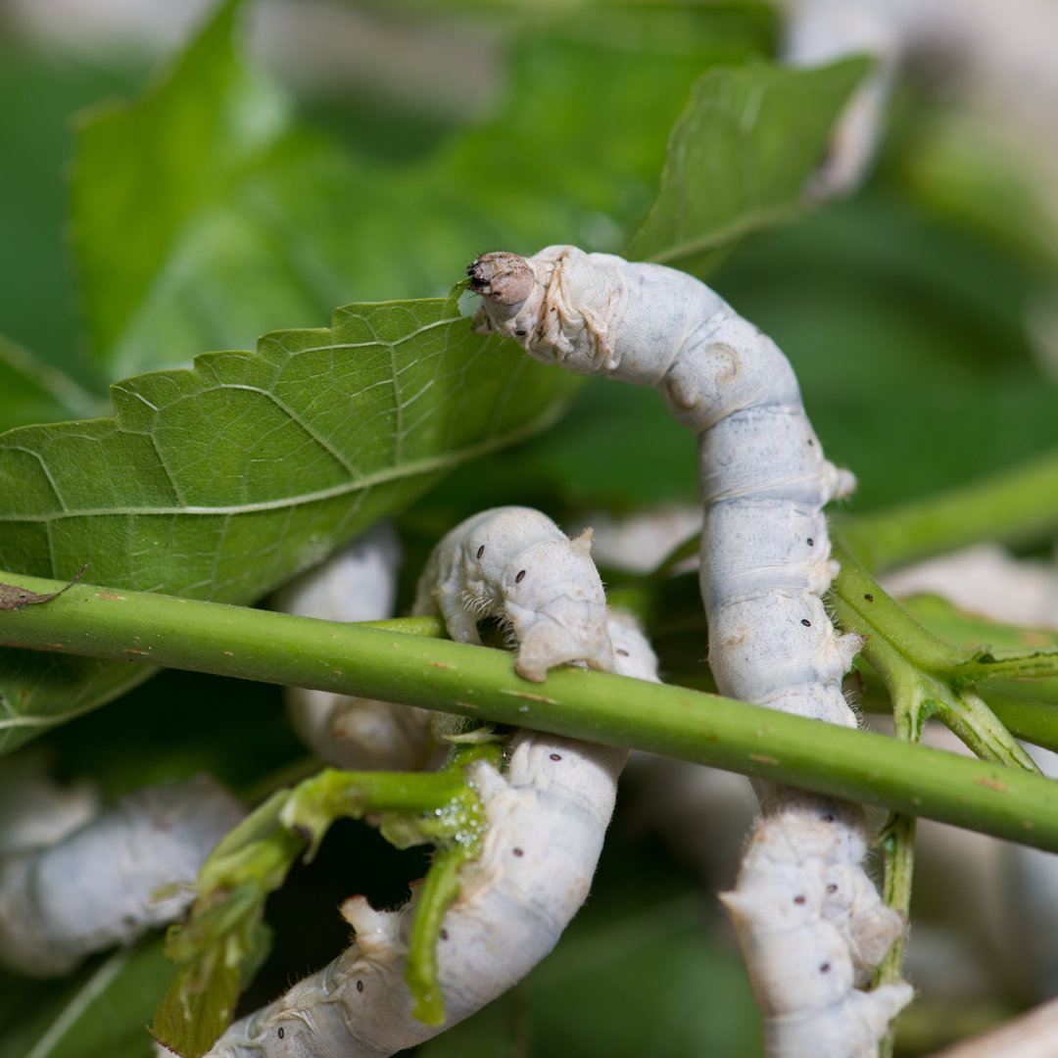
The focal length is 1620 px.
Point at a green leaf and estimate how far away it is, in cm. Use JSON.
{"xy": [741, 159], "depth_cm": 13.4}
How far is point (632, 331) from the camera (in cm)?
10.9
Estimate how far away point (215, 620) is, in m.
0.101
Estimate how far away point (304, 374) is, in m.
0.109
